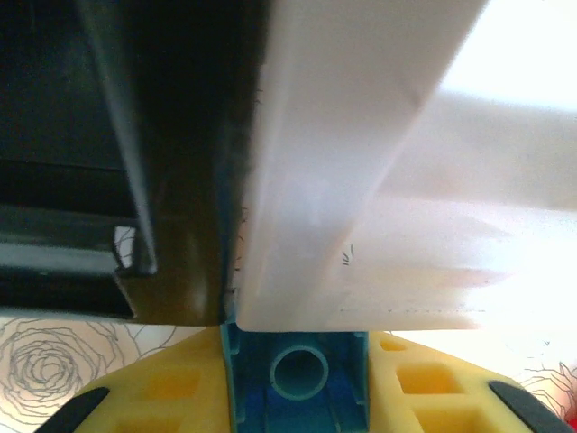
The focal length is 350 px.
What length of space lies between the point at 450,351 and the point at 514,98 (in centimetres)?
7.7

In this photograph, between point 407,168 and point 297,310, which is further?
point 407,168

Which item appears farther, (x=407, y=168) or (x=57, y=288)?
(x=407, y=168)

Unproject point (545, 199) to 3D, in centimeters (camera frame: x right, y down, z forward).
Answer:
(7.7, -0.5, 10.5)

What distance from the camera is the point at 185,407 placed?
0.058 meters

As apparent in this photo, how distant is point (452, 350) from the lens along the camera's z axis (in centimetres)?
10.8

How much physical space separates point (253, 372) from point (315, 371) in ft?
0.047

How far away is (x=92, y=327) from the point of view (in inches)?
3.55

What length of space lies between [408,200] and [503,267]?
0.130 ft

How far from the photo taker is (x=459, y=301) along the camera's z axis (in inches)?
4.17

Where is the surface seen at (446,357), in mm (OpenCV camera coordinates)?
(32, 29, 72)

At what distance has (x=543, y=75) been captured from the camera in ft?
0.324

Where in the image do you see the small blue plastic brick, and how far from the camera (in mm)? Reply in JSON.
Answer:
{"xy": [297, 374], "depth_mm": 83}

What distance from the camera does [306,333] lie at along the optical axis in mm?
80

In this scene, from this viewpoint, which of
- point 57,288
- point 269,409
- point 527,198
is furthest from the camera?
point 527,198

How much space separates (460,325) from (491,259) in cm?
2.2

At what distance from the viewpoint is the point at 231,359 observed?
0.241 ft

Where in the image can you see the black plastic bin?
[109, 135]

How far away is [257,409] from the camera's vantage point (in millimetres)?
80
